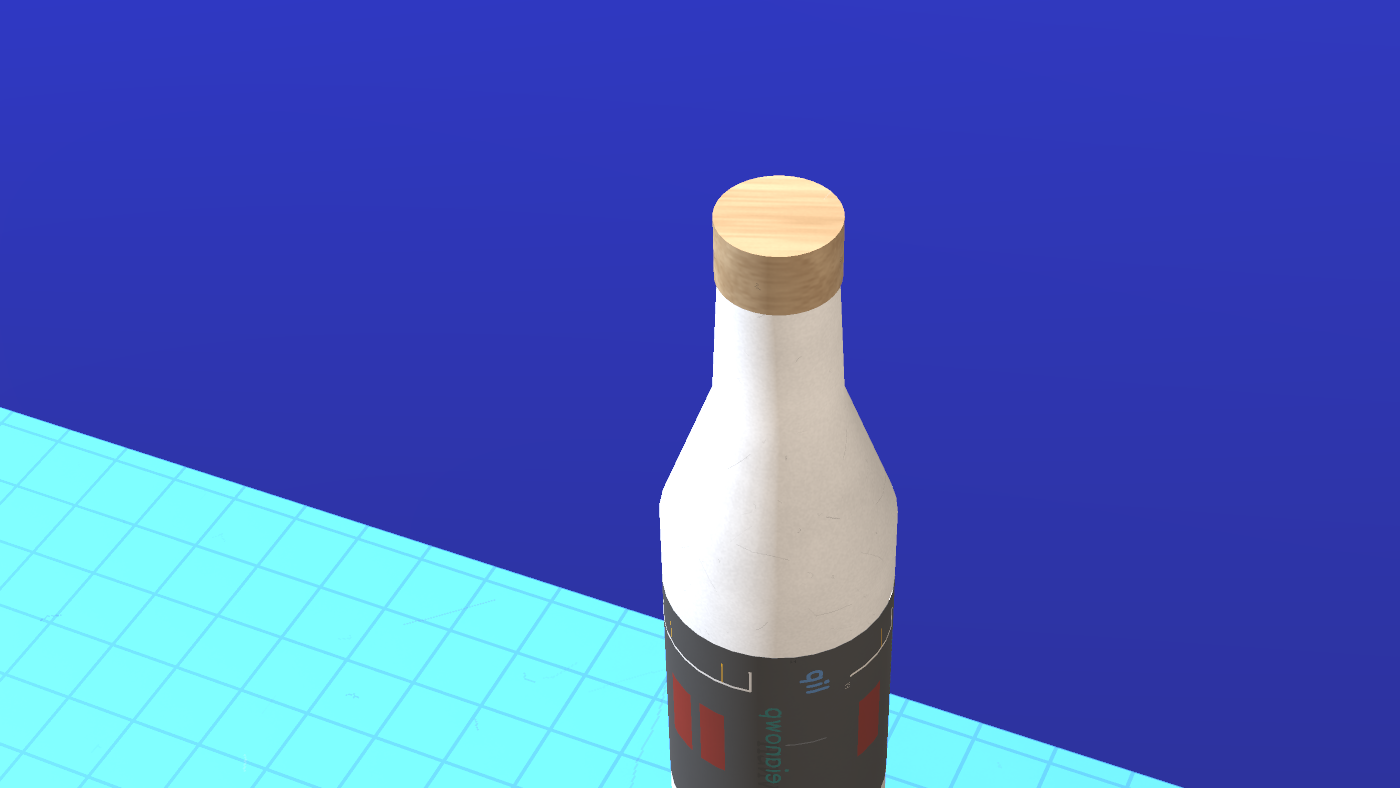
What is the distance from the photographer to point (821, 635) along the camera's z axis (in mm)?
612

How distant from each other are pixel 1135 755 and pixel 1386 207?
1.239ft

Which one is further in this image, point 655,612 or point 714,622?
point 655,612

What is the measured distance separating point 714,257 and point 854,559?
8.8 cm

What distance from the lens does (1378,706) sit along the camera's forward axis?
1162mm

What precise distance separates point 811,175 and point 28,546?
424 mm

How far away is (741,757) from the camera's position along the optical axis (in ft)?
2.109

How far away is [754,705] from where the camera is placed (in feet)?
2.059

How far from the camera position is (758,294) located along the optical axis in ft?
1.825

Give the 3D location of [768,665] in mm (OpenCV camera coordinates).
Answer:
(17, 68, 616)

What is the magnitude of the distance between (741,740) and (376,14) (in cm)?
60.2

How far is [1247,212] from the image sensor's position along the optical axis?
101.6cm

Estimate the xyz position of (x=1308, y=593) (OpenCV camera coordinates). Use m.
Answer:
(0.280, 0.092, 1.136)

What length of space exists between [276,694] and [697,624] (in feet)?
0.645

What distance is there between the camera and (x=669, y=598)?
2.061ft

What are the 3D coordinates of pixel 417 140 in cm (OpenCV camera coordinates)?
(-13.7, -12.3, 119.5)

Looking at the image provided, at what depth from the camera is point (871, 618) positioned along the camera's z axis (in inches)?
24.44

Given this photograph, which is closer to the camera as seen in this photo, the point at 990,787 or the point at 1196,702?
the point at 990,787

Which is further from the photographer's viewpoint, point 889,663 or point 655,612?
point 655,612

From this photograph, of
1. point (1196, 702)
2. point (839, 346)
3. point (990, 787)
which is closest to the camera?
point (839, 346)

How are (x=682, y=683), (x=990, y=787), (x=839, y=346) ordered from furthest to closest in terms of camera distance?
(x=990, y=787)
(x=682, y=683)
(x=839, y=346)

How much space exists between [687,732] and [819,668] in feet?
0.168

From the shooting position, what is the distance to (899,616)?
1.265 meters
